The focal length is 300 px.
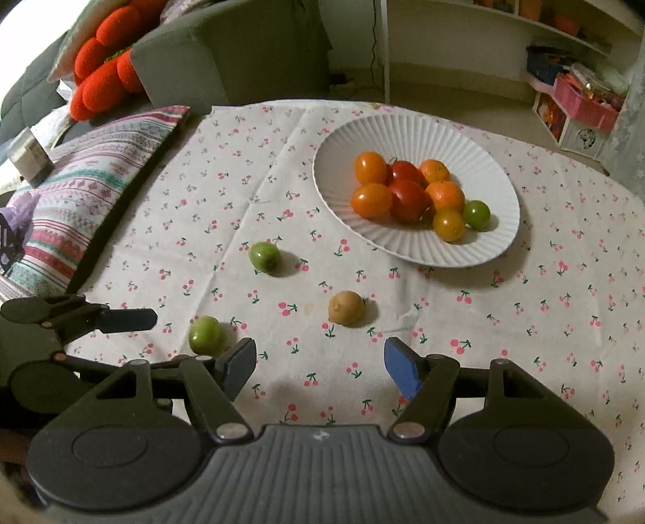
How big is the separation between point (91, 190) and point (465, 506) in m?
0.479

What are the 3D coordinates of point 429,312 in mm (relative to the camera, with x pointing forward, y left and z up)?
(238, -91, -31)

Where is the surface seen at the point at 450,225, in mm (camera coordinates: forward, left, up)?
(232, -108, 41)

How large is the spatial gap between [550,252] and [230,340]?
32.6 centimetres

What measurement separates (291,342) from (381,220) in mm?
130

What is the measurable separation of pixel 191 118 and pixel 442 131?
0.434 meters

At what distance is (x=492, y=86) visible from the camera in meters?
0.972

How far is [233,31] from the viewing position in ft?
1.263

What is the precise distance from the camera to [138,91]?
1.556 ft

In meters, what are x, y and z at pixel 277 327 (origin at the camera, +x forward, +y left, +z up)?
(0.249, 0.037, -0.044)

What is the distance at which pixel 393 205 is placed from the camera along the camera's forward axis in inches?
9.73

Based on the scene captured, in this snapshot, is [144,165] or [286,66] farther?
[286,66]

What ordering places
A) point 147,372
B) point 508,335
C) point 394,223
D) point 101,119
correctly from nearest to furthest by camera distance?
point 147,372 < point 508,335 < point 394,223 < point 101,119

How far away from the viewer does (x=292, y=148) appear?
0.365m

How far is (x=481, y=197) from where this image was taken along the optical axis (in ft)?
0.897

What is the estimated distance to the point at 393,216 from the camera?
10.05 inches

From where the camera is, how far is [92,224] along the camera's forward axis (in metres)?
0.311

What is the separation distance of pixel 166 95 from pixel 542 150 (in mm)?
645

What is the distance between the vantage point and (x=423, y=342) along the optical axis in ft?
0.740

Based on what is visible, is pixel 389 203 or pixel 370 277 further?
pixel 370 277

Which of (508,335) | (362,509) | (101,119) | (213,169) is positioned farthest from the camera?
(101,119)

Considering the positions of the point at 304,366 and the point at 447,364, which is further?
the point at 304,366

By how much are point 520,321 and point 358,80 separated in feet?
3.953
